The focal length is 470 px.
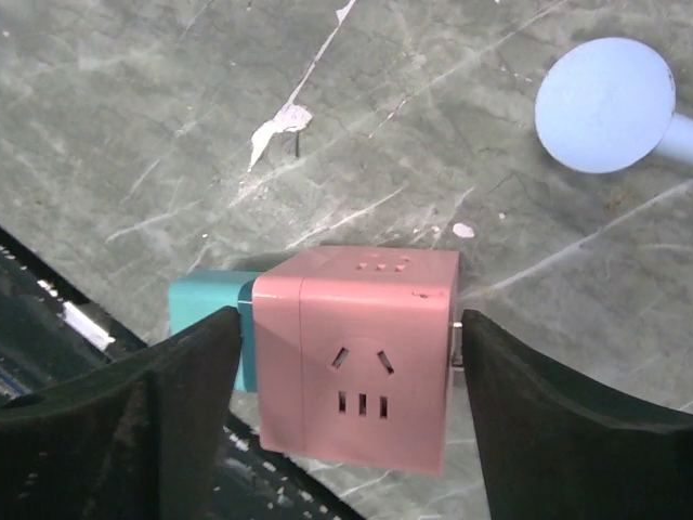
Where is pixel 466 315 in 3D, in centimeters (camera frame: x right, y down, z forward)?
(3.6, 1.7, 13.9)

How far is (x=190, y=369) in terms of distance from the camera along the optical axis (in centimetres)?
10.7

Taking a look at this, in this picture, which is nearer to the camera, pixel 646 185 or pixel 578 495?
pixel 578 495

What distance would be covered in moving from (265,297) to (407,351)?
4.4 centimetres

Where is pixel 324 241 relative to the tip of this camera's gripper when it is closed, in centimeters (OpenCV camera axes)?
(-1.0, -2.6, 4.5)

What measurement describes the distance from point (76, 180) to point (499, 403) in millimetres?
206

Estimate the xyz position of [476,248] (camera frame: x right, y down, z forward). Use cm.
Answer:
(5.1, -0.4, 18.0)

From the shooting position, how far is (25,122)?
0.715 ft

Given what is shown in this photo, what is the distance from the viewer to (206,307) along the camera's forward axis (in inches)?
6.67

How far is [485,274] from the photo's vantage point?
7.13 inches

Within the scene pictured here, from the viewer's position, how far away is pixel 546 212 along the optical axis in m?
0.170

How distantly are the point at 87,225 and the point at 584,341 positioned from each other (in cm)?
22.1

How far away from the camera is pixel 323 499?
0.223 meters

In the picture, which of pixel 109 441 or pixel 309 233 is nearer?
pixel 109 441

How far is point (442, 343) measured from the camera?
12.8 centimetres

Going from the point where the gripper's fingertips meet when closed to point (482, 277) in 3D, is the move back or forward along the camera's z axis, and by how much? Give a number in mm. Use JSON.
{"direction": "forward", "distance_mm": 32}

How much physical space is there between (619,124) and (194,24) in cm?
16.0

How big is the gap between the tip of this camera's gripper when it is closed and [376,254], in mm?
34

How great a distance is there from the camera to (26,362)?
24.6 centimetres

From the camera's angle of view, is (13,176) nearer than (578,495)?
No

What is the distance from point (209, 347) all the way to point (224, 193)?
0.097m

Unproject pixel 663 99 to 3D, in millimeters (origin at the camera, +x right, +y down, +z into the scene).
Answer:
(86, -43, 122)

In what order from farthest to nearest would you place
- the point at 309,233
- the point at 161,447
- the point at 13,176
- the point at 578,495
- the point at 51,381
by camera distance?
the point at 51,381, the point at 13,176, the point at 309,233, the point at 161,447, the point at 578,495

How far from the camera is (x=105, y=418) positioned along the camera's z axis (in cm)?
7.4

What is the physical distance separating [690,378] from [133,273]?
23.7cm

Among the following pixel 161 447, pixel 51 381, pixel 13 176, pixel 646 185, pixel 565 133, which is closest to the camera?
pixel 161 447

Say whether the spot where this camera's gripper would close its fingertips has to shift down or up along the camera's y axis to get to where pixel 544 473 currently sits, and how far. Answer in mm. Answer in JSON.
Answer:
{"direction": "down", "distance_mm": 17}
